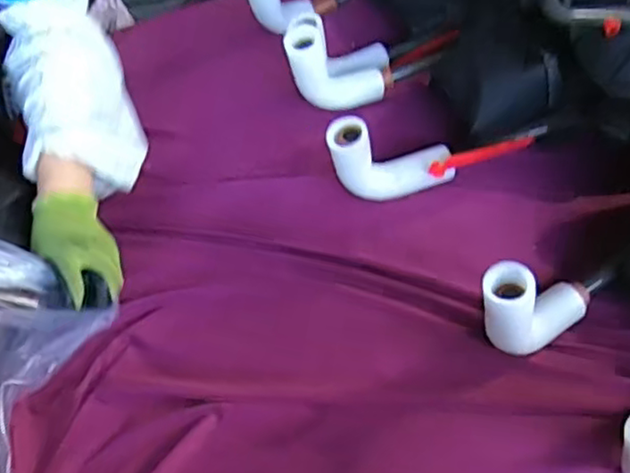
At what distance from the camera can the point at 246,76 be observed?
3.340 ft

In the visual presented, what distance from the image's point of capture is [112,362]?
805mm

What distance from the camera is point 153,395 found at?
80.5 centimetres

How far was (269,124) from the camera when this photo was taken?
3.369ft

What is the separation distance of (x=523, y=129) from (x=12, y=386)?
2.360 ft

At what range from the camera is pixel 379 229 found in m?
0.948

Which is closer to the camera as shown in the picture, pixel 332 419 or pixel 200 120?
pixel 332 419

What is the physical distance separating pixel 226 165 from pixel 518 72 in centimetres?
43.8

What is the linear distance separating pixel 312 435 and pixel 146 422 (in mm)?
200

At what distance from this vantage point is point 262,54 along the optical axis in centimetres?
103.8

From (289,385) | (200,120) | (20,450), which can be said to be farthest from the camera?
(200,120)

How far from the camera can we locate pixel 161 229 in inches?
35.78

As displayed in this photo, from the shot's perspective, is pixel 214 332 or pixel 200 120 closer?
pixel 214 332

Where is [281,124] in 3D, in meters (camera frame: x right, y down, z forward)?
(-0.052, -0.173, 1.032)

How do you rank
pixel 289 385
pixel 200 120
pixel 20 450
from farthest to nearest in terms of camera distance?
pixel 200 120, pixel 289 385, pixel 20 450

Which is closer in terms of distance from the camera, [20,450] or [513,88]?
[20,450]

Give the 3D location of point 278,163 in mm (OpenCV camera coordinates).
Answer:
(-56, -113, 1034)

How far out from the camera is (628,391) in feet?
2.439

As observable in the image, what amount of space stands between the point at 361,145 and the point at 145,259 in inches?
12.76

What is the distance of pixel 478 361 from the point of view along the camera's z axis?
2.616 feet

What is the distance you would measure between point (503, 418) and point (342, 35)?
2.340ft

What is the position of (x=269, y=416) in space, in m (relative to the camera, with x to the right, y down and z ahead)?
(-0.052, 0.205, 0.760)

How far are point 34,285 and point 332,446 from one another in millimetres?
373
